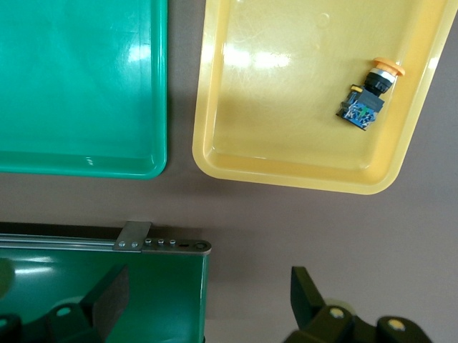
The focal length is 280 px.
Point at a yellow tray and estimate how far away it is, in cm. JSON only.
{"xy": [286, 153], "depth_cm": 36.6}
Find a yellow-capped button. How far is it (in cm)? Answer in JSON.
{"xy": [368, 97], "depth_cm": 32.1}
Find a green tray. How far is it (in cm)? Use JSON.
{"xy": [86, 153], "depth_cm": 35.0}
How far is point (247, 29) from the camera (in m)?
0.314
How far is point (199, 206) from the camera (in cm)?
38.5
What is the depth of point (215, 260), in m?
0.415
